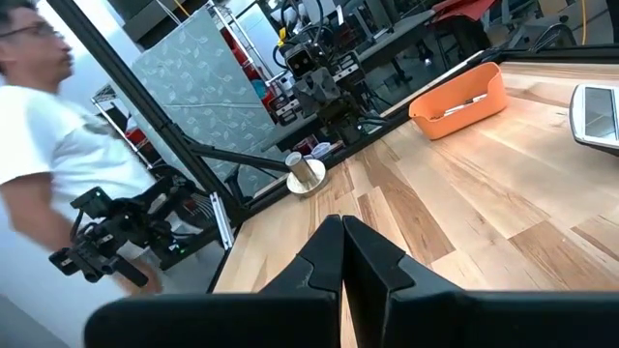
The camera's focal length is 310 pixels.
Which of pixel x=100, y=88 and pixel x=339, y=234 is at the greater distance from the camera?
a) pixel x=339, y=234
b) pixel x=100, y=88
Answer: b
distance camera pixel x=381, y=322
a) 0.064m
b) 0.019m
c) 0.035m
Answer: a
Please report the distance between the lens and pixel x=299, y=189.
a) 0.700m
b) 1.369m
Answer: a
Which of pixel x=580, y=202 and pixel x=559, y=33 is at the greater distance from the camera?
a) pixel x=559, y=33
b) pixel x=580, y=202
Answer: a
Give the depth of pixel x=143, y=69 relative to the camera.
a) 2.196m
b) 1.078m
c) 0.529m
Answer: a
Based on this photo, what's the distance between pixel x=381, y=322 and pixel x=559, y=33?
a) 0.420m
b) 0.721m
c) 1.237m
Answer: b
